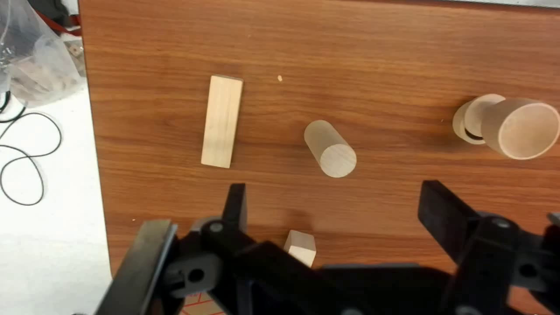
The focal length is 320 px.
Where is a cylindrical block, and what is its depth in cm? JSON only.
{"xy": [333, 152], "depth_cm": 26.8}
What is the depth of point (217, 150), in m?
0.325
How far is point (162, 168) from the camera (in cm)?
34.7
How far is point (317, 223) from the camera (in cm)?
36.7
